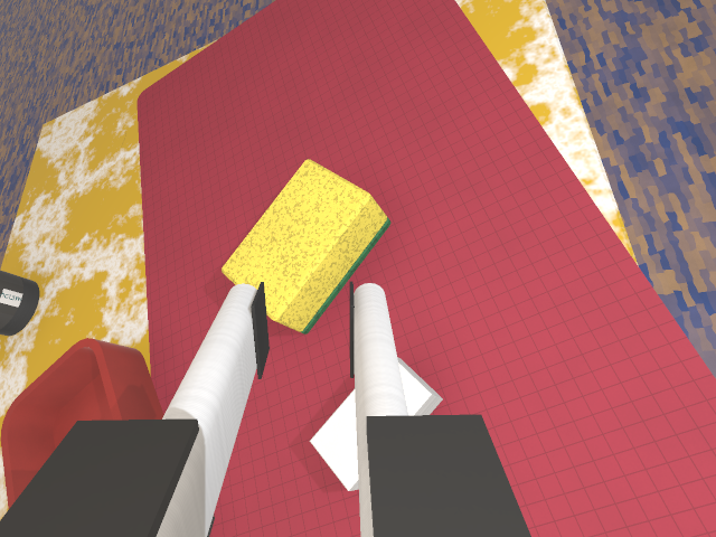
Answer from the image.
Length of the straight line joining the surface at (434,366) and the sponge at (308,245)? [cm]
Approx. 10.1 cm.
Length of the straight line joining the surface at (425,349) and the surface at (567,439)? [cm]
Approx. 8.2 cm.
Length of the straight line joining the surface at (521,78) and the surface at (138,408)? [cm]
Approx. 33.5 cm.
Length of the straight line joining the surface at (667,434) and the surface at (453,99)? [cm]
Approx. 23.1 cm.
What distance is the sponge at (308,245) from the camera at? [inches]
Approx. 10.3 in.
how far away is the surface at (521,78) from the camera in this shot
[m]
Approx. 0.288 m.
